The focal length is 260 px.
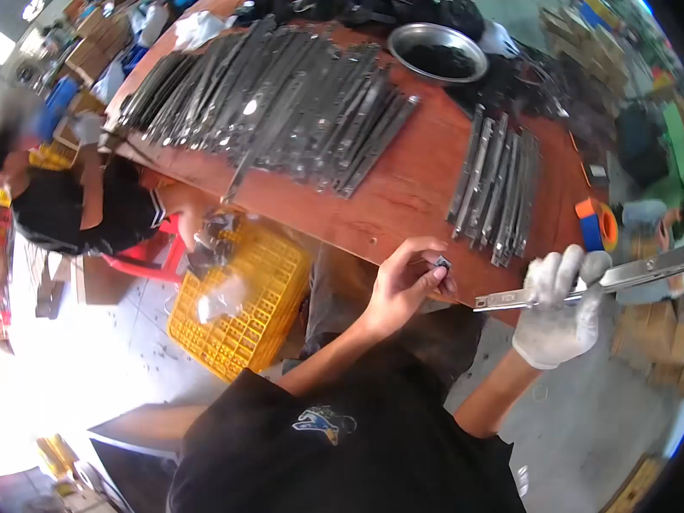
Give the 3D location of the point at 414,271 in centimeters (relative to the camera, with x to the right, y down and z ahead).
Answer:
(9.0, 1.8, 31.6)

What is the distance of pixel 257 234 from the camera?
0.91 m

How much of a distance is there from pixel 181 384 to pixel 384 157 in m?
1.57

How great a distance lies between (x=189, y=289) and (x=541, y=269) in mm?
1043

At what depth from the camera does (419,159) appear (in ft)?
1.61

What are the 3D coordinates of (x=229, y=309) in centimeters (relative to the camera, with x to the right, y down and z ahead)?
(-39.0, 19.0, 85.4)

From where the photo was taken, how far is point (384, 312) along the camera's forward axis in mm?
301

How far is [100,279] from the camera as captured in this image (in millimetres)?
1947

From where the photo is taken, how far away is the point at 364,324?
32.6 cm

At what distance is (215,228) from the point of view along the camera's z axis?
86.2 cm

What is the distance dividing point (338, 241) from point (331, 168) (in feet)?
0.46

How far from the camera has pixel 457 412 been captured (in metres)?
0.31

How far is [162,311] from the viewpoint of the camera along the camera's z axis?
122.0 centimetres

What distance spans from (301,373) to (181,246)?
102.0 centimetres

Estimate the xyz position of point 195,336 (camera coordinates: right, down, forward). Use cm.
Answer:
(-57.0, 32.2, 89.1)

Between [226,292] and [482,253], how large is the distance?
2.563ft

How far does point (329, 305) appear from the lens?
2.048 feet
